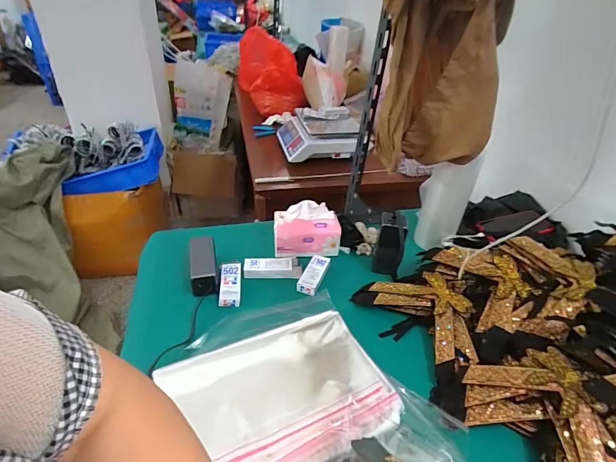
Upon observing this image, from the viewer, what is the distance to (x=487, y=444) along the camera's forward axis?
0.484 meters

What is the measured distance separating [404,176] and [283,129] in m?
0.501

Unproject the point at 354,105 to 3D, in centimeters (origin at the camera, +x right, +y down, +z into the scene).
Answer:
(21.5, -58.4, 163.9)

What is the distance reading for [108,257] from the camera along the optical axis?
62.01 inches

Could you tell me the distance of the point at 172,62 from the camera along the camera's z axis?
2369 mm

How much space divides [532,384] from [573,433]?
0.067 m

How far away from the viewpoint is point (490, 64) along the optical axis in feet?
1.722

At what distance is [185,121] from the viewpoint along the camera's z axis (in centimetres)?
217.2

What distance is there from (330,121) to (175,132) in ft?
3.843

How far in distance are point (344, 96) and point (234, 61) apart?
38.92 inches

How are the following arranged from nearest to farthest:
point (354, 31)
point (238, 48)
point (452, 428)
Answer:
1. point (452, 428)
2. point (354, 31)
3. point (238, 48)

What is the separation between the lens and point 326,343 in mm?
596

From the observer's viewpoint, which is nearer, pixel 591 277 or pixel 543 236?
pixel 591 277

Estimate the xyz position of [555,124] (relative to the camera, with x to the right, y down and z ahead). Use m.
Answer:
(0.572, -0.247, 0.816)

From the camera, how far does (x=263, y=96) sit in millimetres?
1613

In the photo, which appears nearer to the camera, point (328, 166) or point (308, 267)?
point (308, 267)

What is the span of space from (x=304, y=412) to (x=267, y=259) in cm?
32.8

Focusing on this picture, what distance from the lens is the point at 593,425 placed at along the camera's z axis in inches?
17.66

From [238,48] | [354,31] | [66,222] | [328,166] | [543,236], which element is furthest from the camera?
[238,48]

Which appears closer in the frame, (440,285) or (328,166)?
(440,285)

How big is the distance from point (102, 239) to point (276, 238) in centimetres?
113.1

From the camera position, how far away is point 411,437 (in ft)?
1.604

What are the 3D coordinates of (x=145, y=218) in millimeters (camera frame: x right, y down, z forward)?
(-712, -57, 1547)
